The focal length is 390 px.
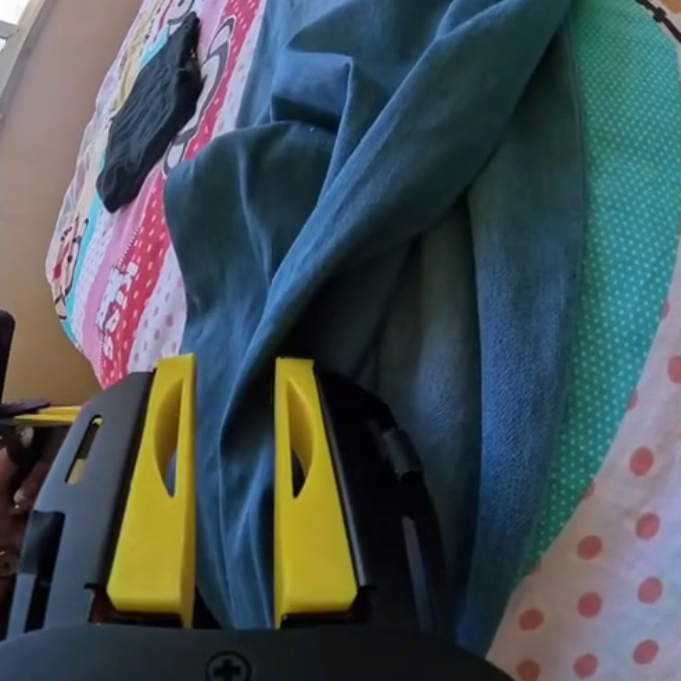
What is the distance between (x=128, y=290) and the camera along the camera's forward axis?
1.078 ft

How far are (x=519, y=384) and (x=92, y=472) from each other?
0.381 ft

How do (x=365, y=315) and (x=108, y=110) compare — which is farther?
(x=108, y=110)

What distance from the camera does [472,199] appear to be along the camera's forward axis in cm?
12.9

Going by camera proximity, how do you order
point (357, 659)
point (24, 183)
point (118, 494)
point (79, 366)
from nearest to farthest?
point (357, 659)
point (118, 494)
point (24, 183)
point (79, 366)

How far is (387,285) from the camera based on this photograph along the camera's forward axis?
0.142 metres

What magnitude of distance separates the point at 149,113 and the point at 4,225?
3.177ft

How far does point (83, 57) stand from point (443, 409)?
1.515 m

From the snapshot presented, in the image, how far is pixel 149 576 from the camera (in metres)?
0.053

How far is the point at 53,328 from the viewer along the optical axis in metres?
1.095

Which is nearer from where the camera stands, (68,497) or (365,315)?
(68,497)

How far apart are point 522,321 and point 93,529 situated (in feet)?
0.406

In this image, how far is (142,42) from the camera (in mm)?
576

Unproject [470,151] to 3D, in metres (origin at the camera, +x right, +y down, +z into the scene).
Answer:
(0.046, -0.061, 0.121)

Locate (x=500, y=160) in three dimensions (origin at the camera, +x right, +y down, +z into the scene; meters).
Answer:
(0.057, -0.061, 0.124)

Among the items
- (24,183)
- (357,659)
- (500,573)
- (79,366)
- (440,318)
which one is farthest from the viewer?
(79,366)

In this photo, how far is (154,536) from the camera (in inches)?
2.35

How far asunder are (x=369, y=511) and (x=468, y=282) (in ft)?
0.275

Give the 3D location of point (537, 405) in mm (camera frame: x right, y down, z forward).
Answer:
(59, 17, 109)

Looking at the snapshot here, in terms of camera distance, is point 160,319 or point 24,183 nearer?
point 160,319

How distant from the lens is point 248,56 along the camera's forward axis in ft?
0.915

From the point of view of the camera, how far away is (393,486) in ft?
0.269

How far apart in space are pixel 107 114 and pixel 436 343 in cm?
82.8
